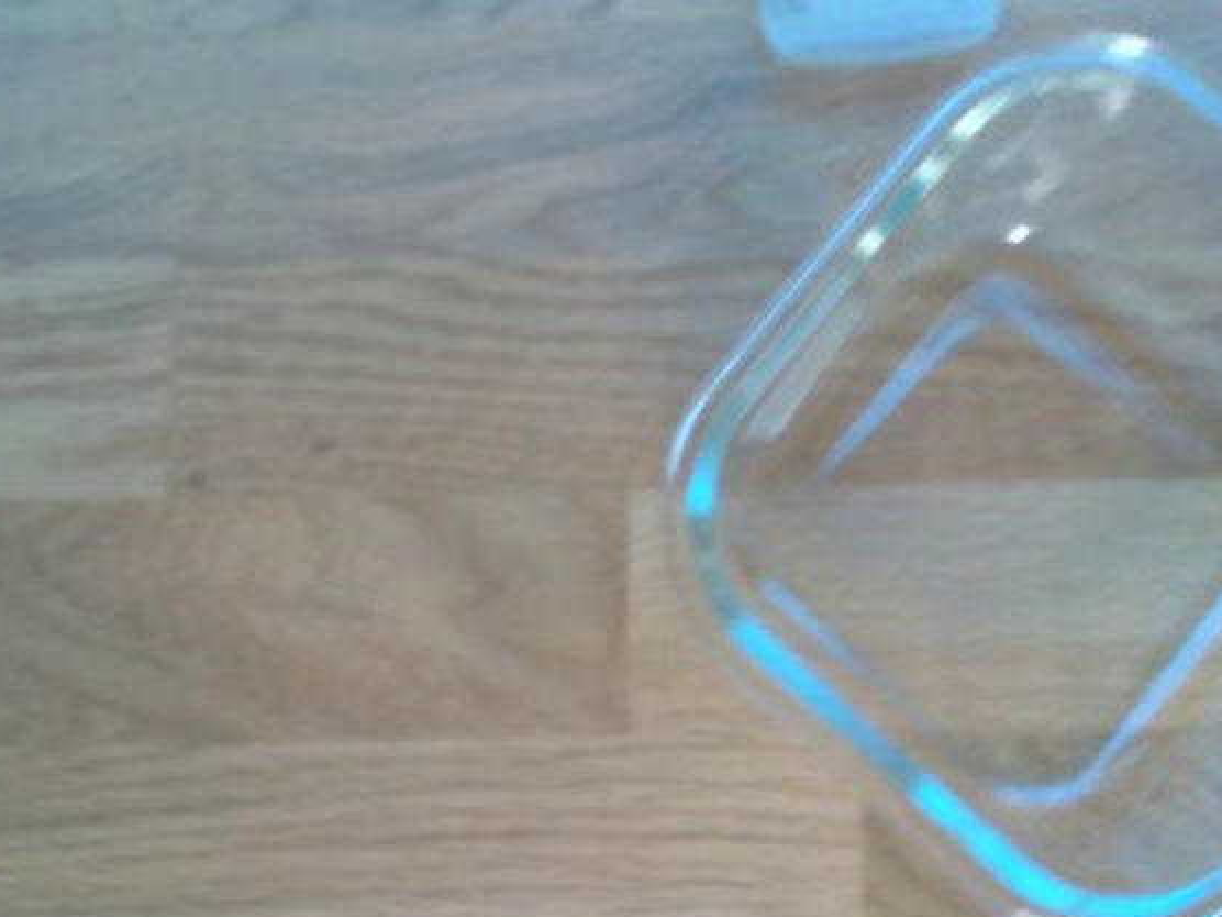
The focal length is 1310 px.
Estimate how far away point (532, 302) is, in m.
0.287
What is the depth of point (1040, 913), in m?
0.274
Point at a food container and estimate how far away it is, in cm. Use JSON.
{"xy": [954, 482], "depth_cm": 28.2}
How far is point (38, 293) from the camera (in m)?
0.288
